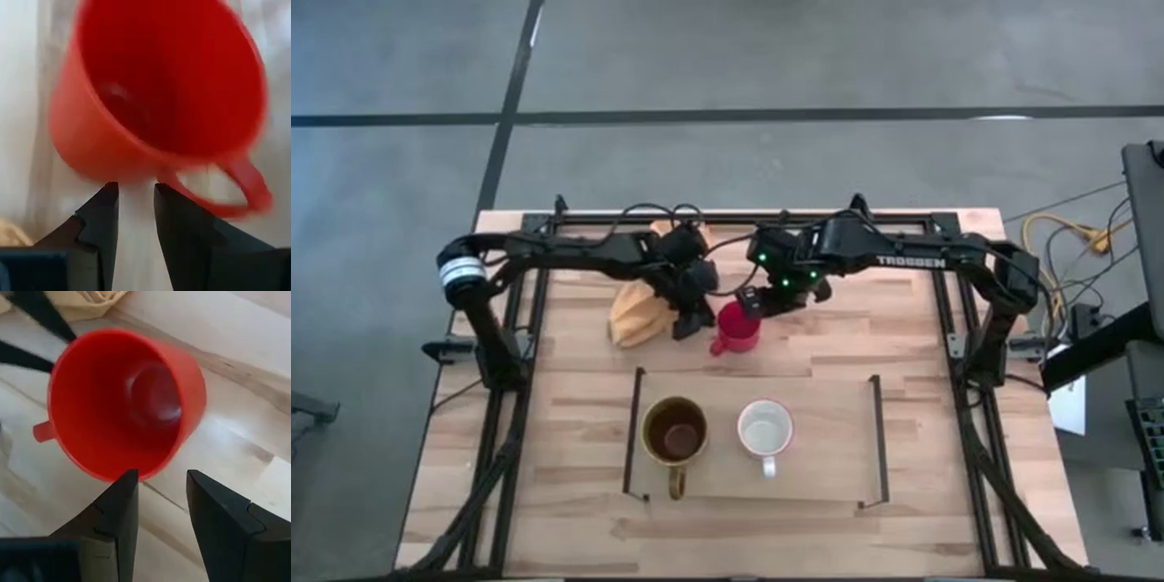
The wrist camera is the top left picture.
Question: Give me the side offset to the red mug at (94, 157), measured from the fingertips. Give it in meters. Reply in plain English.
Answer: The left/right displacement of the red mug at (94, 157) relative to the tool tip is 0.019 m to the left.

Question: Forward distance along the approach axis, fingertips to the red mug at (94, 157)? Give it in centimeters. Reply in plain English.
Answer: Along the gripper's pointing direction, the red mug at (94, 157) lies ahead of the fingertips by 1.6 cm.

